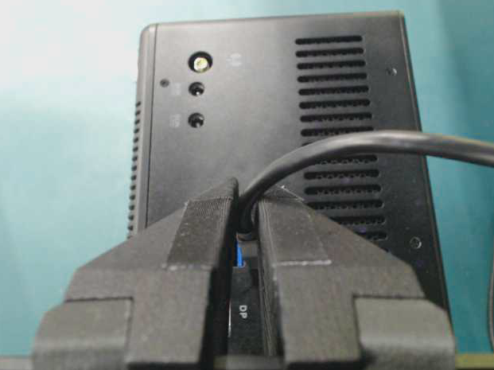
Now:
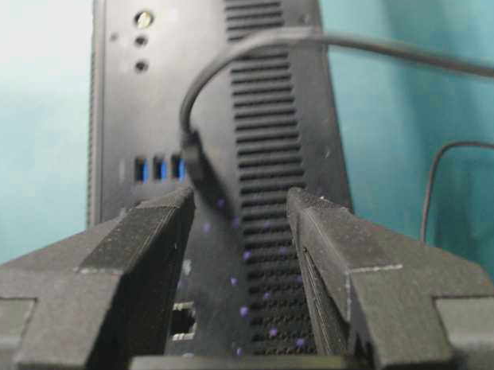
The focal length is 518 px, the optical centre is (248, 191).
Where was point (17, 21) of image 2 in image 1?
[38, 16]
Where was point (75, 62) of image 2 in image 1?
[99, 67]
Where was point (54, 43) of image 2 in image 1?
[77, 44]
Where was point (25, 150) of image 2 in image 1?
[41, 165]
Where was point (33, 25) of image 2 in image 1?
[54, 22]
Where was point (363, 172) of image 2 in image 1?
hidden
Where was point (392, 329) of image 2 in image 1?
on the gripper
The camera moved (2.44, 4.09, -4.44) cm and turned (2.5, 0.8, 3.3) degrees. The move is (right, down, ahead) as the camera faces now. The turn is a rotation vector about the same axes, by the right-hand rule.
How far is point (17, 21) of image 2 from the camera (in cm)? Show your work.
Same point in image 1: (38, 16)
Lens distortion: small
With the camera's turn undone = (38, 16) rotated by (-2.5, -0.8, -3.3) degrees = (23, 52)
Parallax in y = 52 - 21 = 31 px
Pixels from centre = 52 - 191 = -139 px
Depth = (focal length * move down - pixels from centre * move ahead) / parallax = (518 * 4.09 - (-139) * (-4.44)) / 31 = (2118.62 - 617.16) / 31 = 1501.46 / 31 = 48.4 cm
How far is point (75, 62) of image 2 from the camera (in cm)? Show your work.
Same point in image 1: (99, 67)
Lens distortion: small
With the camera's turn undone = (99, 67) rotated by (-2.5, -0.8, -3.3) degrees = (86, 99)
Parallax in y = 99 - 62 = 37 px
Pixels from centre = 99 - 191 = -92 px
Depth = (focal length * move down - pixels from centre * move ahead) / parallax = (518 * 4.09 - (-92) * (-4.44)) / 37 = (2118.62 - 408.48) / 37 = 1710.14 / 37 = 46.2 cm
